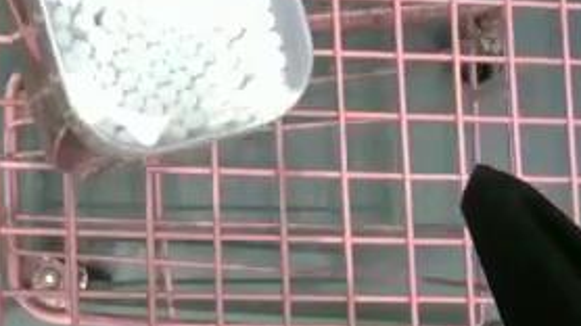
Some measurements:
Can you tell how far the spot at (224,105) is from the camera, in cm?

18.6 cm.

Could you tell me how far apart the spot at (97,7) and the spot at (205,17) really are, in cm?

2.9 cm.

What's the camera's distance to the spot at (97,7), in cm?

17.5 cm.

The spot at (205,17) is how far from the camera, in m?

0.184 m.

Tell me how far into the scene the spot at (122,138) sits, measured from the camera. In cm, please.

17.8 cm.

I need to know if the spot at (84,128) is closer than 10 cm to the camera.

No.

